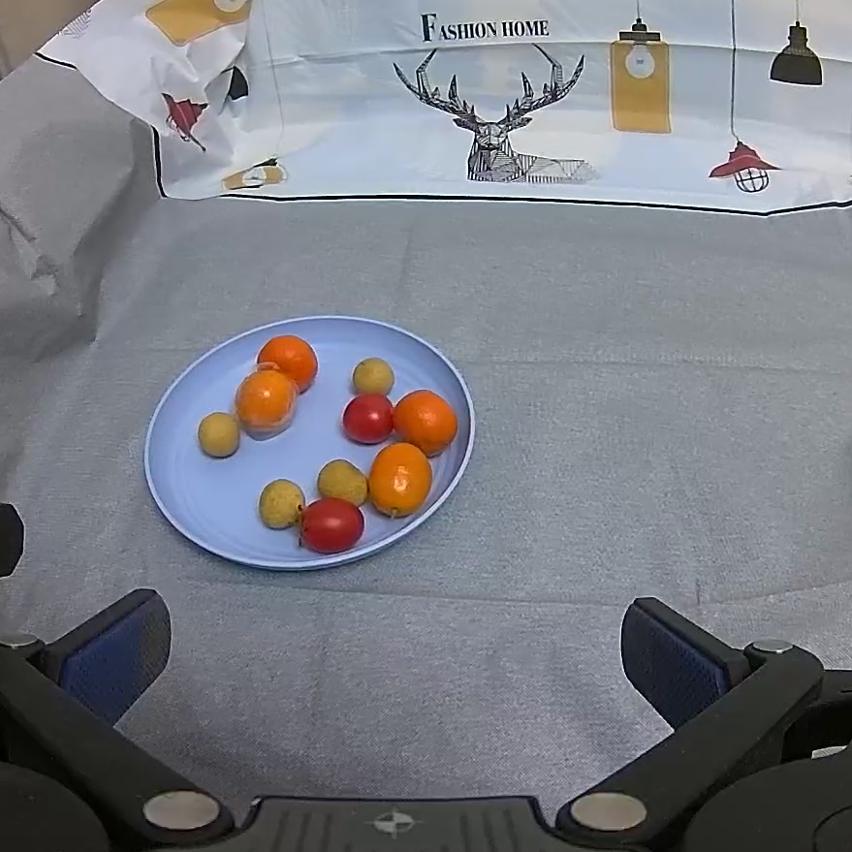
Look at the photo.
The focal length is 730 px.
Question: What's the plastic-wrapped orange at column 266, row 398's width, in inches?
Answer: approximately 1.6 in

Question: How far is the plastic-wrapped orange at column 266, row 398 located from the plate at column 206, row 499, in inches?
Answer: approximately 2.7 in

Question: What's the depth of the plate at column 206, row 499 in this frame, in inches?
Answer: approximately 16.1 in

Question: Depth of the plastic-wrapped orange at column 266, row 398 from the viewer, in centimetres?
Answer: approximately 42.2 cm

